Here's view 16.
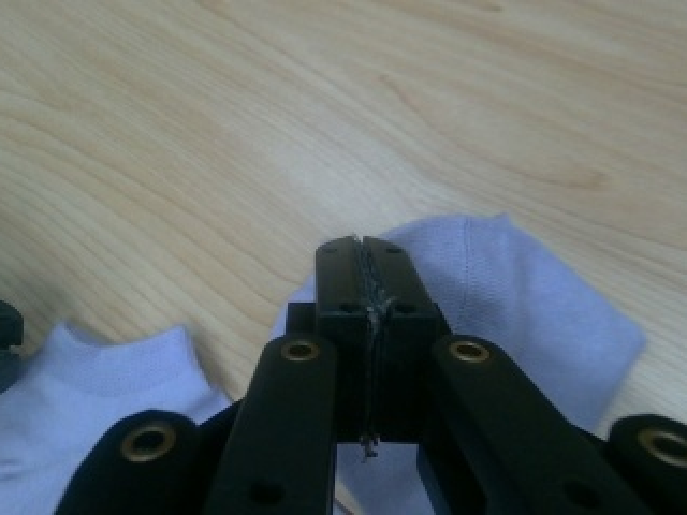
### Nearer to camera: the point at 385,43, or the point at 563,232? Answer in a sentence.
In the depth comparison of the point at 385,43 and the point at 563,232, the closer one is the point at 563,232.

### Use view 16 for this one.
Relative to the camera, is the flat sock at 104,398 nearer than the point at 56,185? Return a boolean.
True

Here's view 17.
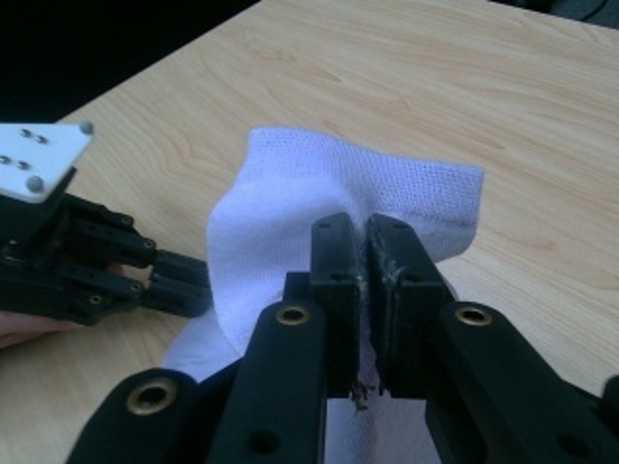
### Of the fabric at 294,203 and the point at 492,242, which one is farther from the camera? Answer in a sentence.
Between the point at 492,242 and the fabric at 294,203, the one lying at greater depth is the point at 492,242.

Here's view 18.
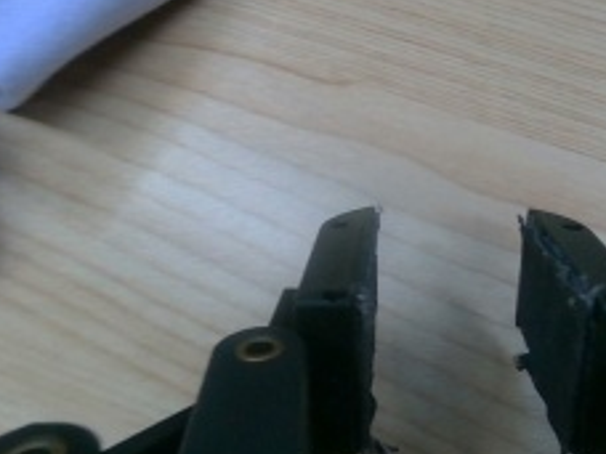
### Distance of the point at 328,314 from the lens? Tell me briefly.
The depth at the point at 328,314 is 73 millimeters.

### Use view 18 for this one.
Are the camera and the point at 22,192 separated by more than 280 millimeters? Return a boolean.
False

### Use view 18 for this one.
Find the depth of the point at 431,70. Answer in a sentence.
The z-distance from the camera to the point at 431,70 is 148 millimeters.

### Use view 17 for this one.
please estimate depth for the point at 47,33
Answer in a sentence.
Relative to the camera, the point at 47,33 sits at a depth of 565 millimeters.

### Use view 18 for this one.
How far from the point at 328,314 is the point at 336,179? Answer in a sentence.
The point at 336,179 and the point at 328,314 sit about 66 millimeters from each other.

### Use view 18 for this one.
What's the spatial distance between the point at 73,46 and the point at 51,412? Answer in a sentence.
Measured in 3D, the distance from the point at 73,46 to the point at 51,412 is 79 millimeters.

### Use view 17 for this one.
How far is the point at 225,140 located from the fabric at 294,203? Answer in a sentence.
The vector from the point at 225,140 to the fabric at 294,203 has a length of 322 millimeters.

